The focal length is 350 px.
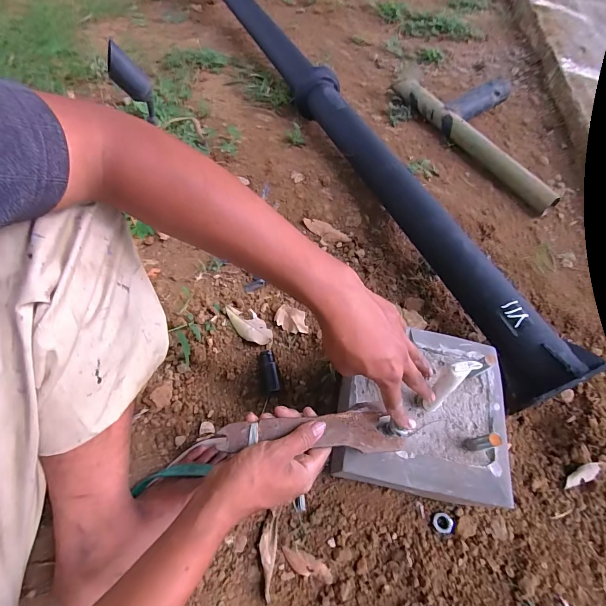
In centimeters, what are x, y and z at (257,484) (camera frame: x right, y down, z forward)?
(-4.2, 16.9, 32.4)

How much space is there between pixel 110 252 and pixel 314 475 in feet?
0.979

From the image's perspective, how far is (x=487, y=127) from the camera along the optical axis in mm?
1037

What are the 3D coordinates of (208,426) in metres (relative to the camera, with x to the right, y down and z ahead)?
(-0.146, 0.191, 0.536)

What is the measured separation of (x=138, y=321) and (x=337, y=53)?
1.334 metres

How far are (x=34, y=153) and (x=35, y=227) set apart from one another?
68 mm

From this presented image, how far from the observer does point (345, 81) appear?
113.2 centimetres

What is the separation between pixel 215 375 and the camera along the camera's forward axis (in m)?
0.585

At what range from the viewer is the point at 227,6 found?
1.404m

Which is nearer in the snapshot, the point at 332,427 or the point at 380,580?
the point at 332,427

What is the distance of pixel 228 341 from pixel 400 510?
0.376m

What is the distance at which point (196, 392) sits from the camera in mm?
558

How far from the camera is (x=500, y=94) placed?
38.41 inches

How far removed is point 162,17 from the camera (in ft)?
4.681

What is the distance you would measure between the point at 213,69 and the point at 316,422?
1.170 metres

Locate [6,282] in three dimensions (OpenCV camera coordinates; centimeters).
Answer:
(-23.2, -1.6, 27.2)

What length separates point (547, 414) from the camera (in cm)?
60.5

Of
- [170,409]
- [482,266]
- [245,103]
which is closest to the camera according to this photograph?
[170,409]

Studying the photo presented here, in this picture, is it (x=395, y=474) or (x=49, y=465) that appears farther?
(x=395, y=474)

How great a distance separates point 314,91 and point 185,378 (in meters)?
0.792

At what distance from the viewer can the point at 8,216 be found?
0.744ft

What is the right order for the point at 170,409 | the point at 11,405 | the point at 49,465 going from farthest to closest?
the point at 170,409 > the point at 49,465 > the point at 11,405

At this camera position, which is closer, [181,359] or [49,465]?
[49,465]
